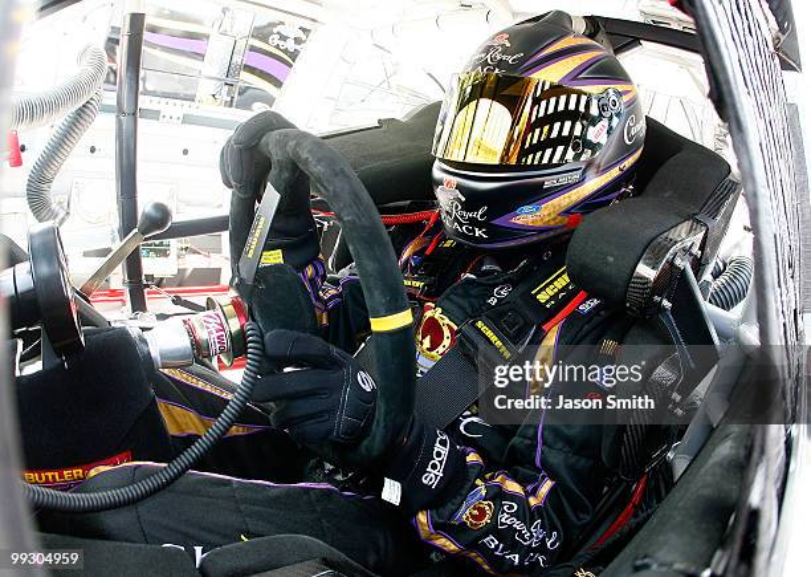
Judging from the image, the steering wheel near column 370, row 264 is about 0.33 m long.
From the lens, the black racing glove near column 281, row 234 is about 1.53 m away.
In reality, the black helmet is 0.27 m wide.
The z-distance from the camera to the black helmet is 1.56 m.
Width-wise, the black racing glove near column 281, row 234 comes in at 0.10 m.
The steering wheel near column 370, row 264 sits 1.17 m from the camera.
